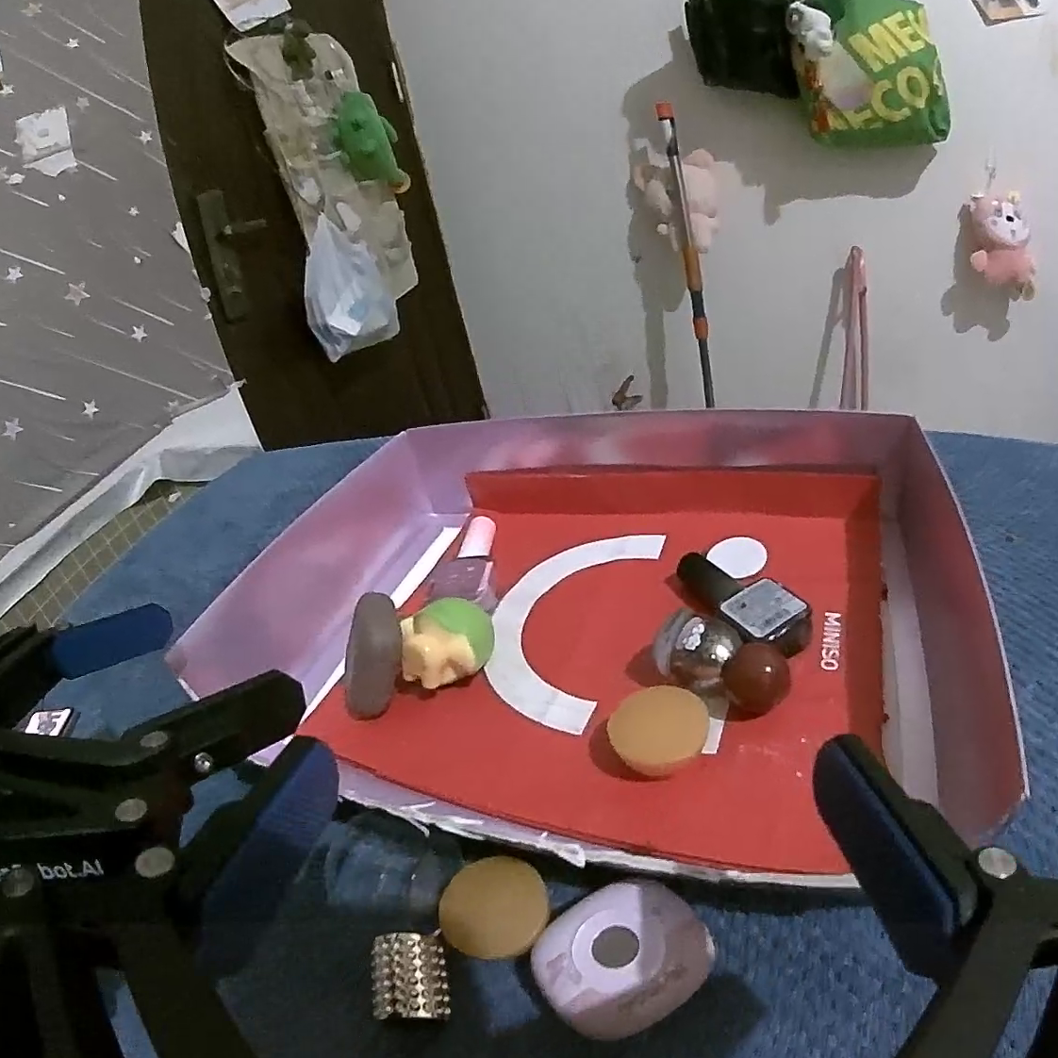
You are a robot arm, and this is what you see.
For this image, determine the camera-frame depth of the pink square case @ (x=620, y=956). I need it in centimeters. 14 centimeters
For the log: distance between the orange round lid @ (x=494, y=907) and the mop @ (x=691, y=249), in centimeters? 129 centimeters
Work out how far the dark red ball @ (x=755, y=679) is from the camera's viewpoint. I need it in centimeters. 21 centimeters
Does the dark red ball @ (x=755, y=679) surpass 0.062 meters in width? no
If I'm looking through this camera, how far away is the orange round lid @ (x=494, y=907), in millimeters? 162 millimeters
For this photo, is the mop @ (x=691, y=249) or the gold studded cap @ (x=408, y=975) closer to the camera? the gold studded cap
